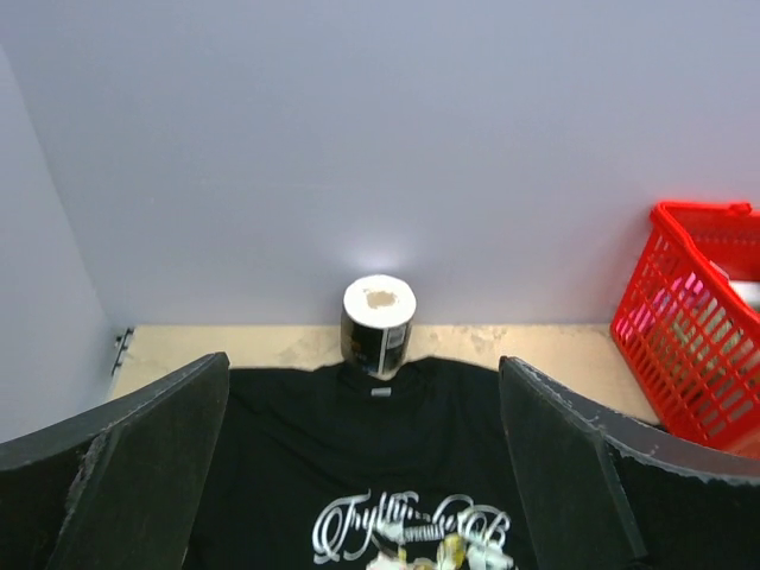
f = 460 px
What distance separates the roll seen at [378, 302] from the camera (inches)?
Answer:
Approximately 24.5 inches.
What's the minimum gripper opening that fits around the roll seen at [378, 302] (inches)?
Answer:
Approximately 3.6 inches.
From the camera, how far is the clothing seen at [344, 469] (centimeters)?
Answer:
Approximately 54.4 centimeters.
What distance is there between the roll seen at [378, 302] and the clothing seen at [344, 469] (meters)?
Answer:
Approximately 0.214 meters.
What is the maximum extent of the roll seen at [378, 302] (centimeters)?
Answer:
Approximately 13.4 centimeters.
